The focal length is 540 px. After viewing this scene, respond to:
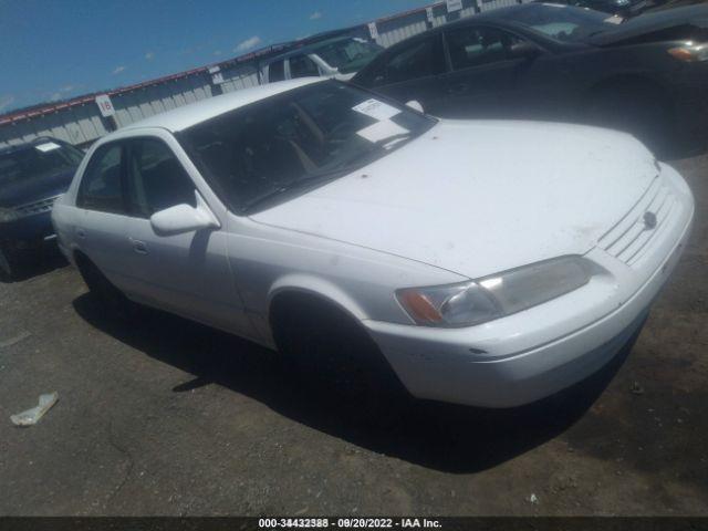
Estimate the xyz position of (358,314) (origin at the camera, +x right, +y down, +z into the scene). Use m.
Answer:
(0.02, 0.20, 2.19)

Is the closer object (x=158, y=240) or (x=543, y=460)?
(x=543, y=460)

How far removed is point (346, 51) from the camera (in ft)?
37.3

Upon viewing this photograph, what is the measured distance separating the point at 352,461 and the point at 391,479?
0.23 metres

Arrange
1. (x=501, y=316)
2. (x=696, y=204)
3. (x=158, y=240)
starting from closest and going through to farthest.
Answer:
1. (x=501, y=316)
2. (x=158, y=240)
3. (x=696, y=204)

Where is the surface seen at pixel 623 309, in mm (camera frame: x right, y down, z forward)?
(1024, 166, 2039)

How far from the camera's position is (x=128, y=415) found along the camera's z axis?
10.8ft

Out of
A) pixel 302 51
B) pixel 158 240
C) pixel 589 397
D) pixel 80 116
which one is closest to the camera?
pixel 589 397

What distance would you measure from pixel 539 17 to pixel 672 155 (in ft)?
5.97

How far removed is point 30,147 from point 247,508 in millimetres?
7553

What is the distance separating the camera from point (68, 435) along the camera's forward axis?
3.29 m

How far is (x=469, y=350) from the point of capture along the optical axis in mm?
1921

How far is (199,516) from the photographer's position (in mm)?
2395

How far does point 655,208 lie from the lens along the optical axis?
7.85 feet

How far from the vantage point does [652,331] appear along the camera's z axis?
2.76 meters

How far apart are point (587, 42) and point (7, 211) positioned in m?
6.54

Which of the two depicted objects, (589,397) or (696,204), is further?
(696,204)

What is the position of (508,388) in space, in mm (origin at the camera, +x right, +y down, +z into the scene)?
(567, 453, 1970)

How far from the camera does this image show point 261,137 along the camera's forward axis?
10.2 feet

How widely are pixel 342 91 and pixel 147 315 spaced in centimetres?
257

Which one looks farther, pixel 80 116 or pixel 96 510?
pixel 80 116

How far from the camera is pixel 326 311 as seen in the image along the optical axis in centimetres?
236

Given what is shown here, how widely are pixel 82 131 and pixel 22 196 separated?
788cm
